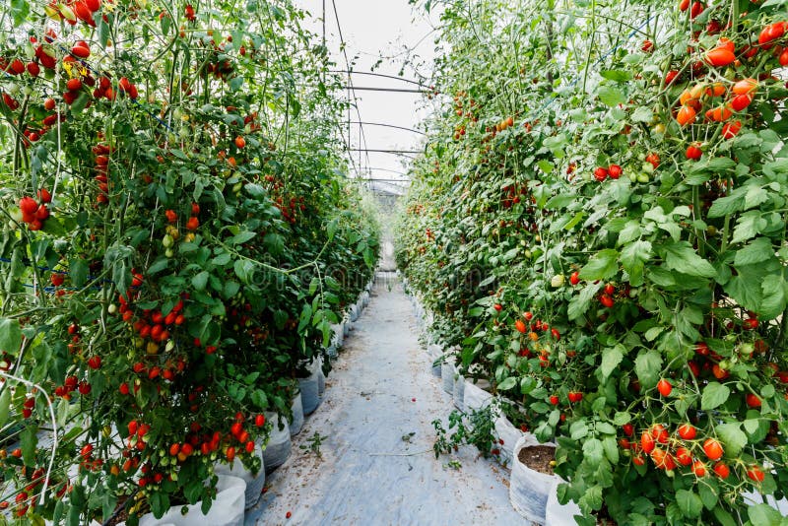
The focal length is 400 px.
Edge to edge, the white plastic grow bag at (246, 476) spans 0.21 m.
